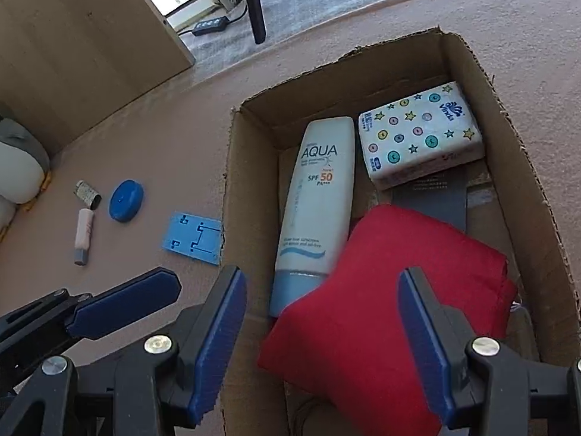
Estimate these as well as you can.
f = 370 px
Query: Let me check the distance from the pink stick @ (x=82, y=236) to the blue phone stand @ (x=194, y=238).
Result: 19.2 cm
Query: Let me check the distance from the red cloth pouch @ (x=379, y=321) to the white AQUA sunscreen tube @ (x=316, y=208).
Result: 8.8 cm
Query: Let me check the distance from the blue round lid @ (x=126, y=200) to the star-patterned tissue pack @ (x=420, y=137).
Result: 31.1 cm
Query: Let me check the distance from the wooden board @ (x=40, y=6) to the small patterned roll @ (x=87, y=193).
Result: 28.3 cm
